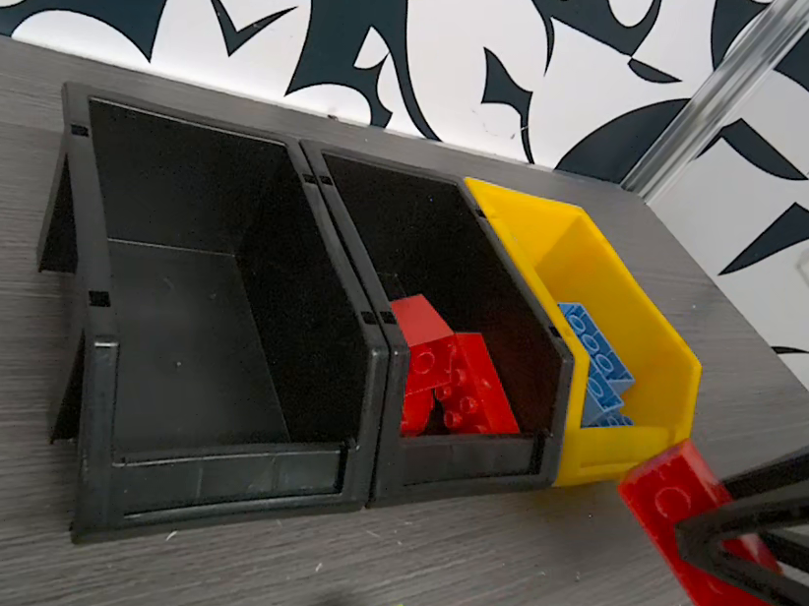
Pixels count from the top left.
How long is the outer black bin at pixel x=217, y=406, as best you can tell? I'd put the outer black bin at pixel x=217, y=406 at 18.3 cm.
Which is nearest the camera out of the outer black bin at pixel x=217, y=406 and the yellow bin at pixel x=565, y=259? The closer one is the outer black bin.
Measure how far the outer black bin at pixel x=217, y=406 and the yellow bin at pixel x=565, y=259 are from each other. Roughly 29.4 cm in a straight line.
